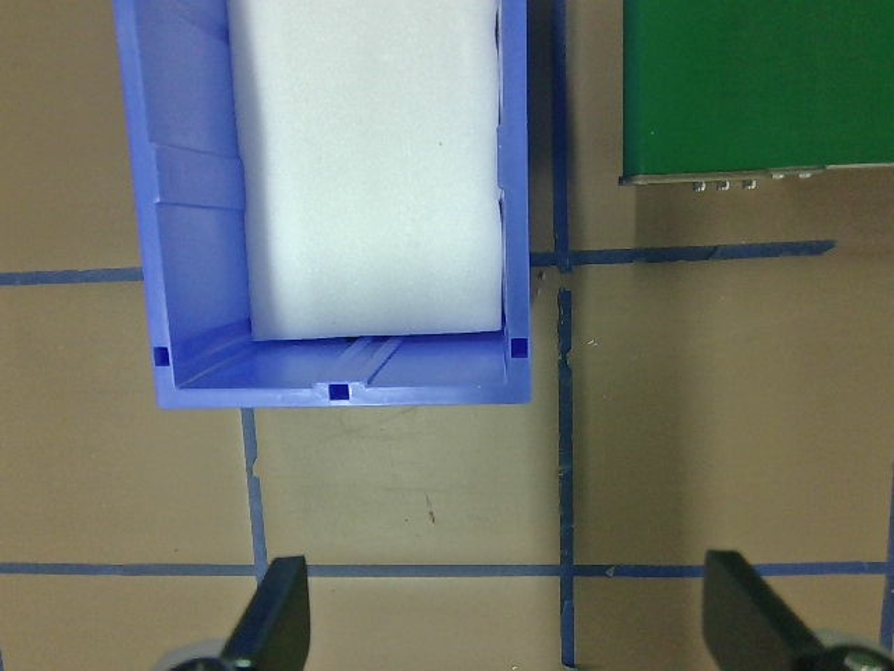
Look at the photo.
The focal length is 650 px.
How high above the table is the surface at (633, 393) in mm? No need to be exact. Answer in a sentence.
The surface at (633, 393) is 0 millimeters above the table.
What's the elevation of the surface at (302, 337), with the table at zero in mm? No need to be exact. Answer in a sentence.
Measured up from the table, the surface at (302, 337) is at 37 millimeters.
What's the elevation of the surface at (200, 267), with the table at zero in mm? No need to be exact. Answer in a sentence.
The surface at (200, 267) is 96 millimeters above the table.
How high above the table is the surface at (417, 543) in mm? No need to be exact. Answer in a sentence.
Measured up from the table, the surface at (417, 543) is at 0 millimeters.
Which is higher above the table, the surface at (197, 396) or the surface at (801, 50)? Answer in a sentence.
Of the surface at (197, 396) and the surface at (801, 50), the surface at (197, 396) is higher.
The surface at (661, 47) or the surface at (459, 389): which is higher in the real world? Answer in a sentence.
Of the surface at (661, 47) and the surface at (459, 389), the surface at (459, 389) is higher.
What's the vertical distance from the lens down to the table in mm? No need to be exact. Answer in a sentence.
The lens's height over the table is 460 millimeters.
